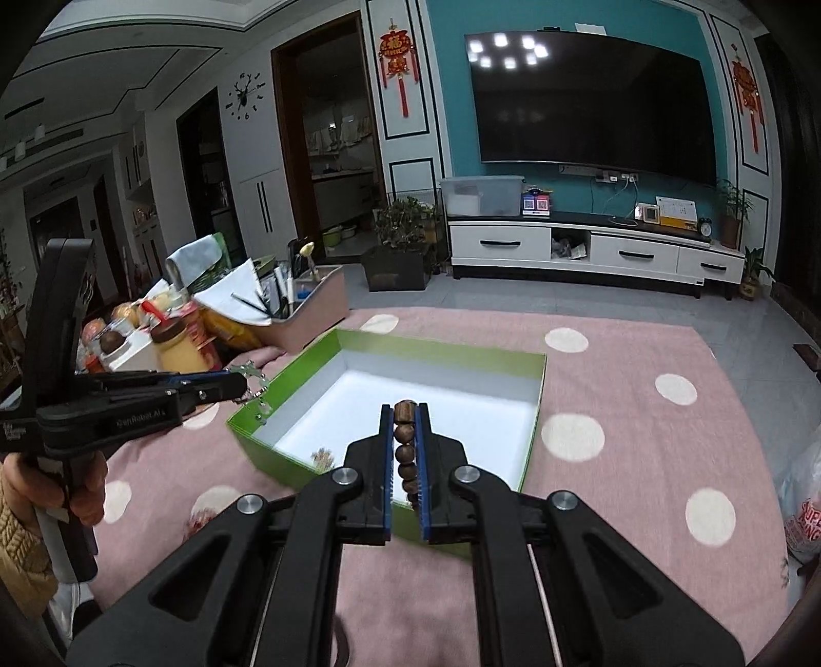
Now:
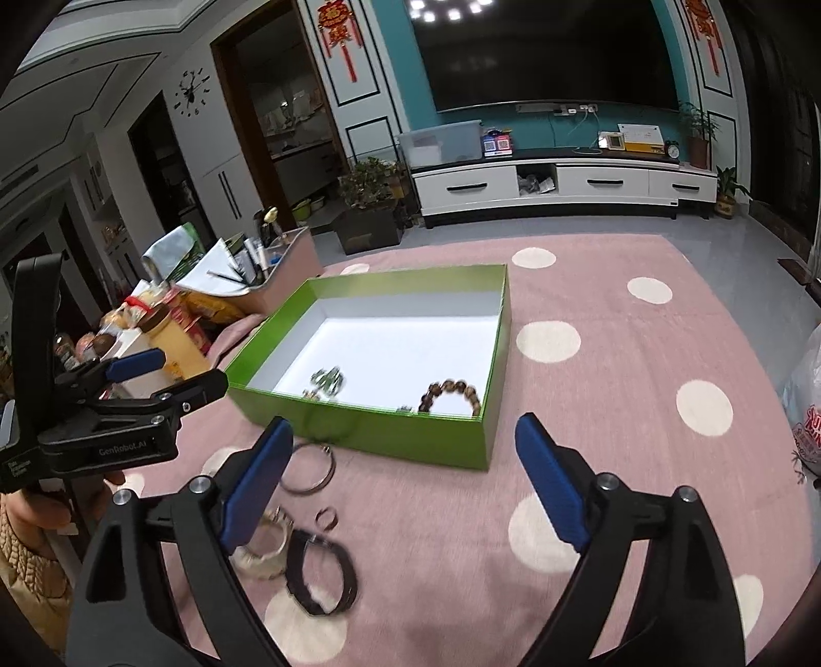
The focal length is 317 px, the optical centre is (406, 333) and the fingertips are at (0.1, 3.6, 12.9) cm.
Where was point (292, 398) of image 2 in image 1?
[293, 461]
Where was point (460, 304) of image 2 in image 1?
[491, 385]
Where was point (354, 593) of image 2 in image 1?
[345, 663]
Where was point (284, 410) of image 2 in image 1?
[284, 471]
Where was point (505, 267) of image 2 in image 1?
[545, 356]
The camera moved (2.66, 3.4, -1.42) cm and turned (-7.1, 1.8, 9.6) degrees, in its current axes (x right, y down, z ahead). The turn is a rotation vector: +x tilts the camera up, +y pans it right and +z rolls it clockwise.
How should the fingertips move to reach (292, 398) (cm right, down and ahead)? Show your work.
In image 1: (293, 461)
Lens distortion: too large to triangulate
Depth by eye ≈ 24.4 cm
Right of the camera ≈ -9.4 cm
Down from the camera ≈ 5.4 cm
Offset = (right, down, depth) − fingertips = (-9.4, 5.4, 24.4) − (0.1, 3.6, 12.9) = (-9.5, 1.8, 11.5) cm
Between the fingers? no
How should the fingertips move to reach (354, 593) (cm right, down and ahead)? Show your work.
In image 1: (345, 663)
Lens distortion: too large to triangulate
Depth by eye ≈ 16.1 cm
Right of the camera ≈ -3.6 cm
Down from the camera ≈ 18.0 cm
Offset = (right, down, depth) − fingertips = (-3.6, 18.0, 16.1) − (0.1, 3.6, 12.9) = (-3.7, 14.4, 3.2) cm
Between the fingers? no
